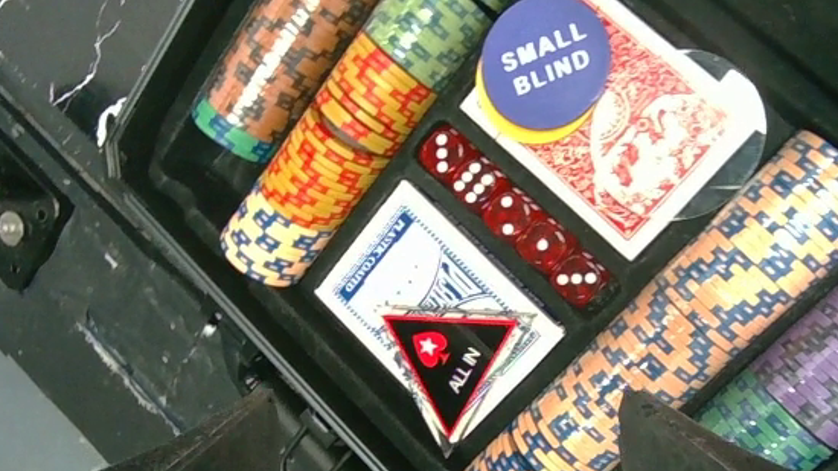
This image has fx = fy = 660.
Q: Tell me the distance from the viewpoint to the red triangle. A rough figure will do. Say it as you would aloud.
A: Twenty-seven centimetres.
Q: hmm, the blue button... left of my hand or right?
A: Right.
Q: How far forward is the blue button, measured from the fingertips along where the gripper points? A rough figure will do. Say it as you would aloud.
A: Fourteen centimetres.
